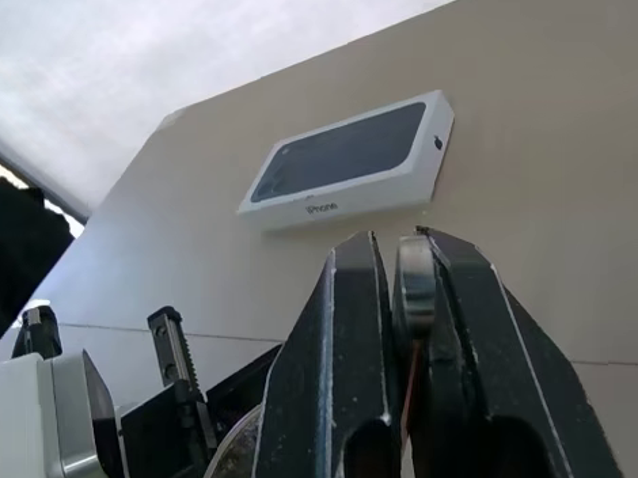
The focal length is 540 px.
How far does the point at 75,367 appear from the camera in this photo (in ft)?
0.546

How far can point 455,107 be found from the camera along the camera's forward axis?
0.418m

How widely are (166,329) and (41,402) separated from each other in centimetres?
8.0

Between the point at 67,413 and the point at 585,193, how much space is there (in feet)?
0.873

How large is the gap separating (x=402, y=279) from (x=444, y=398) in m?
0.017

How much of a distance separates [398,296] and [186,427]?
0.144 meters

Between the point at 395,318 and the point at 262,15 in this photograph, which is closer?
the point at 395,318

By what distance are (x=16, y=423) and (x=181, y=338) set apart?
86 mm

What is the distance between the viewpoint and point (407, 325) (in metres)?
0.067

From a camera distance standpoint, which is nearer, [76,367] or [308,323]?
[308,323]

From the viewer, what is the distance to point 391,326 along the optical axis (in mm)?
71

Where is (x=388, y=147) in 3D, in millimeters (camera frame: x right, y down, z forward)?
(50, -66, 381)

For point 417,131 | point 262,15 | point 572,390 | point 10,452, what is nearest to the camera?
point 572,390

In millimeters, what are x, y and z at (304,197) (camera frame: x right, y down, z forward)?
(-11, -32, 412)

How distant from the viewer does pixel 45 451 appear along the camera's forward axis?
0.147 m

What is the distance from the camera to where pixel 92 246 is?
727 mm

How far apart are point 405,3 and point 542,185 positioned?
1.791ft

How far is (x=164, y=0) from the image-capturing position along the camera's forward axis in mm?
908

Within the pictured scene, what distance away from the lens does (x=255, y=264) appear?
45.1cm

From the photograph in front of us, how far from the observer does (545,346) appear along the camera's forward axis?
2.56 inches

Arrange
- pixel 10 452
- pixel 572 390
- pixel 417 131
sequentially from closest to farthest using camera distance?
pixel 572 390
pixel 10 452
pixel 417 131

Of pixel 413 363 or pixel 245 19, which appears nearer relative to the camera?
pixel 413 363

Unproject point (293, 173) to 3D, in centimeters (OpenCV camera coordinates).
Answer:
(-2.0, -5.4, 43.9)
